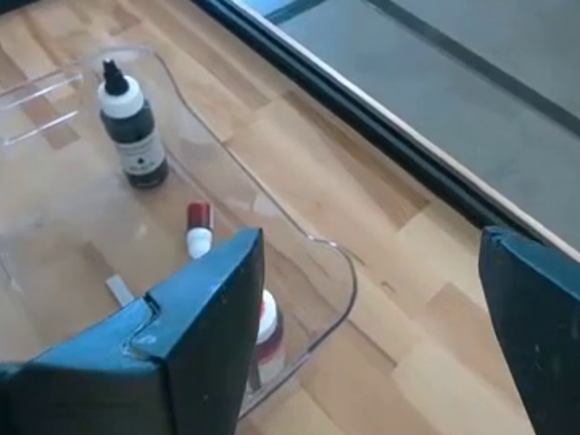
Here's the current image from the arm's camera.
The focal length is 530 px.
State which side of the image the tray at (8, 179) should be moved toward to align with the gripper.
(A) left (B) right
(B)

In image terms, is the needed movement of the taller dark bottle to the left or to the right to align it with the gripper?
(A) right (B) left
(A)

